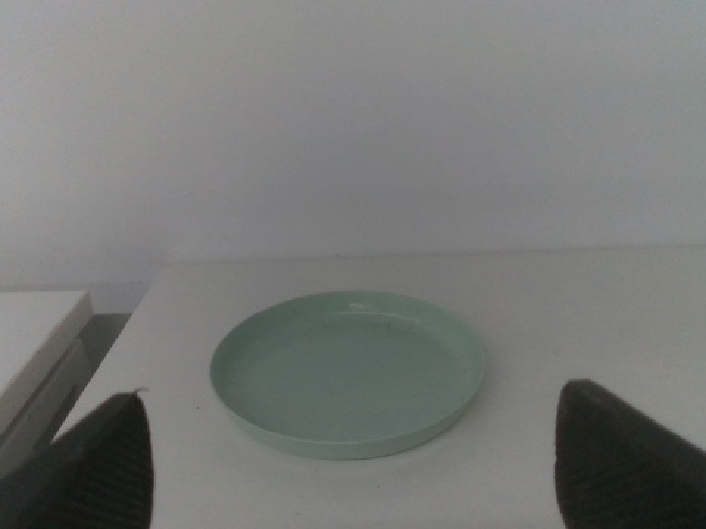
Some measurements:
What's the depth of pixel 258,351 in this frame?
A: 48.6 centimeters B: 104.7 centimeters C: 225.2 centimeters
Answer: A
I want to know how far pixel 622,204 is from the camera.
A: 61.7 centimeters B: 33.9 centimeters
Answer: A
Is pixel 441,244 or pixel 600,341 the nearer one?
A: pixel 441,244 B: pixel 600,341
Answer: B
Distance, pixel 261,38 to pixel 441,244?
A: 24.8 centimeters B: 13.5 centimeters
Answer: A
